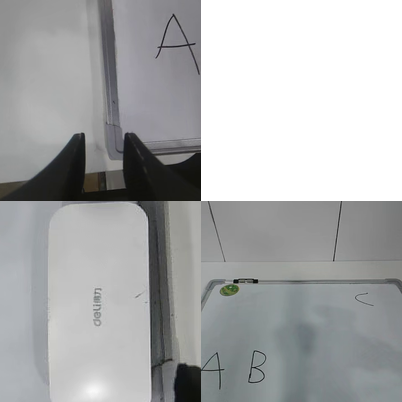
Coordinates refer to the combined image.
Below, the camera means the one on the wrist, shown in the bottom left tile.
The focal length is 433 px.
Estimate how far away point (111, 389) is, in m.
0.265
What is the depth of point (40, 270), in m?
0.311
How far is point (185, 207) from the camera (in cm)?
30.2
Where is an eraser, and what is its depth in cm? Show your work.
Position in the image: (98, 335)
Edges: (48, 311), (149, 311)
Size in pixels = 149 − 48 = 101 px
Real size ≈ 6.3 cm
Distance from the camera = focal length × real size ÷ size in pixels = 433 × 6.3 ÷ 101 = 27.0 cm
